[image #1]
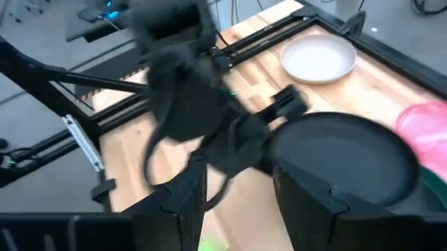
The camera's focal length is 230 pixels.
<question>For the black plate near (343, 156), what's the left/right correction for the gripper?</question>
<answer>16.2 cm right</answer>
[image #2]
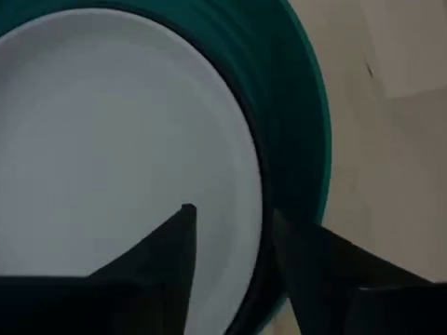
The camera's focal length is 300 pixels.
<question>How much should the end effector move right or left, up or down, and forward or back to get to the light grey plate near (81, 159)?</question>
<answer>8.7 cm left, then 0.1 cm up, then 6.9 cm forward</answer>
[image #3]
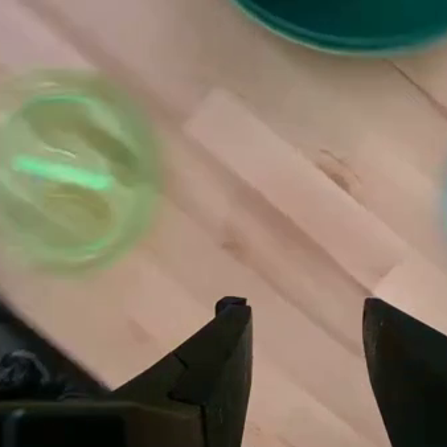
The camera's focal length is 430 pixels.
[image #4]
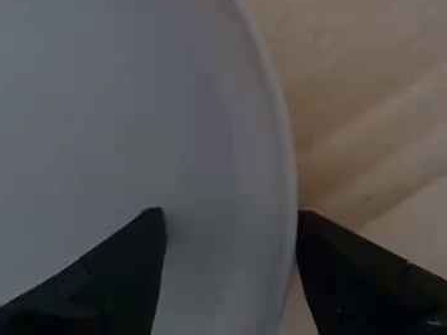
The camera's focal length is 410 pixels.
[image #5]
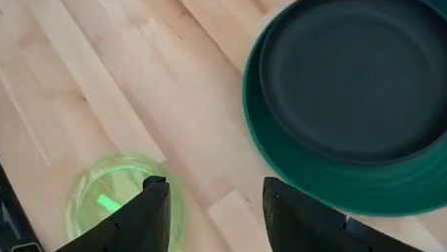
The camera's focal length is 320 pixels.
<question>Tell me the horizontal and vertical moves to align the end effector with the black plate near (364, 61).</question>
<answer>17.4 cm right, then 0.8 cm up</answer>
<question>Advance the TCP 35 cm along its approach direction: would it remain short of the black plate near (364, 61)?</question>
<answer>Nope</answer>
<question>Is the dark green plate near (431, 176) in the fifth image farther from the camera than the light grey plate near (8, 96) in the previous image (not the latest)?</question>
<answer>Yep</answer>
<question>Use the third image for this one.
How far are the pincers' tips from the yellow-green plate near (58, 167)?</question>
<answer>Approx. 30.5 cm</answer>
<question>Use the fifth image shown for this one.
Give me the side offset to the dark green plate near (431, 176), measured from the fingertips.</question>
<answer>22.0 cm right</answer>
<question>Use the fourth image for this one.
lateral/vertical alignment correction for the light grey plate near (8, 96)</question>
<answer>5.7 cm left, then 3.6 cm up</answer>
